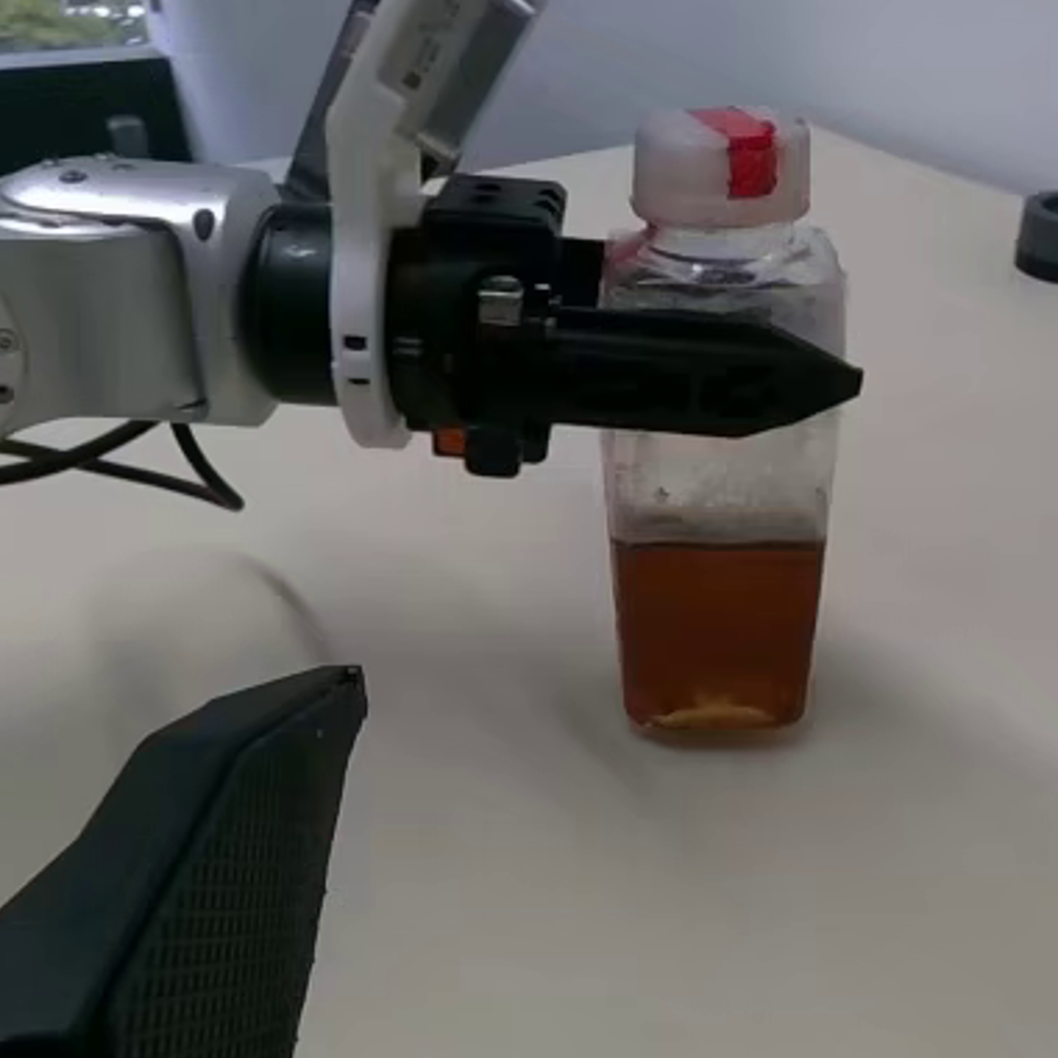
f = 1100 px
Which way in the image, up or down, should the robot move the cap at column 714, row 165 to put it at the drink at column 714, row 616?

Down.

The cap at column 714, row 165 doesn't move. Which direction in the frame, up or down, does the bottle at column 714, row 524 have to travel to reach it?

Up.

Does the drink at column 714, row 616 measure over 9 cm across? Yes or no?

No.

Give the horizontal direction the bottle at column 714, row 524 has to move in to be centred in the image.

Left.

